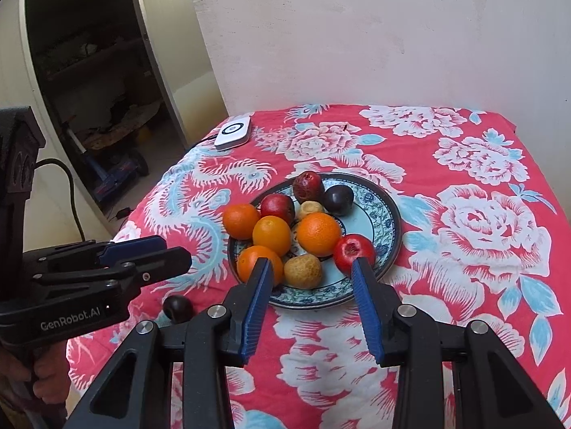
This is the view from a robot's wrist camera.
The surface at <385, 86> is 0.04 m above the tabletop.
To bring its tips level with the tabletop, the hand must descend 0.05 m.
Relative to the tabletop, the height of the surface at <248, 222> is 0.03 m.
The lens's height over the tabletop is 0.16 m.
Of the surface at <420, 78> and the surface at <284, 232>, the surface at <284, 232> is lower.
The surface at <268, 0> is 0.22 m above the tabletop.
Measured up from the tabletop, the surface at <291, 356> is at 0.00 m.
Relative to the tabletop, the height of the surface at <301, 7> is 0.19 m.
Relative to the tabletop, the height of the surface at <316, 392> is 0.00 m.
